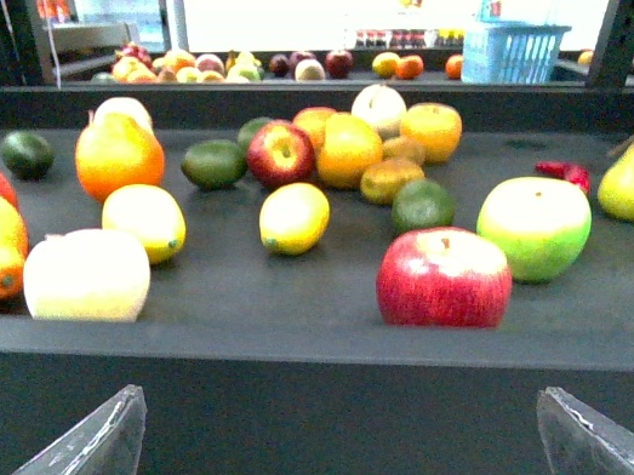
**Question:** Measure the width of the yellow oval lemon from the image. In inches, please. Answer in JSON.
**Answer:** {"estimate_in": 2.6}

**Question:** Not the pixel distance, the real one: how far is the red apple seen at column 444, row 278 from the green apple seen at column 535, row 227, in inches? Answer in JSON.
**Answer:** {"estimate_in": 5.2}

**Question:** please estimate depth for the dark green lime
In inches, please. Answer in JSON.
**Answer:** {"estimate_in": 17.8}

